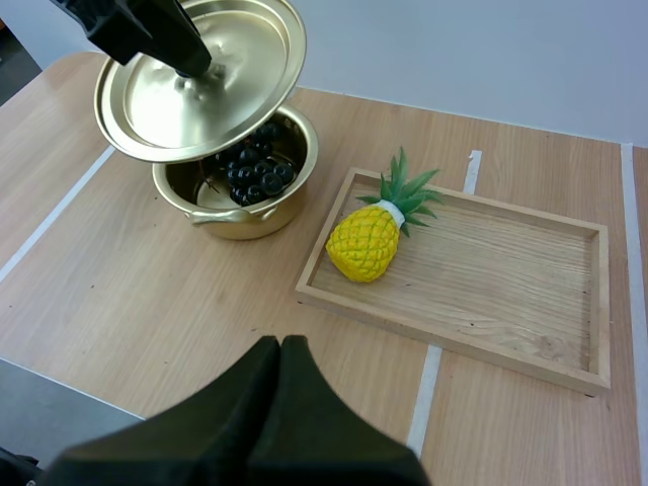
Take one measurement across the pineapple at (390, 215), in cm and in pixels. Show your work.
Physical span: about 12.6 cm
Opposite edges: (342, 272), (427, 172)
Span in the image = sqrt((427 - 342)^2 + (272 - 172)^2) = 131 px
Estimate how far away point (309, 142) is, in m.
0.395
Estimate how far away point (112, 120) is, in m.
0.294
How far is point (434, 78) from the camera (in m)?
0.474
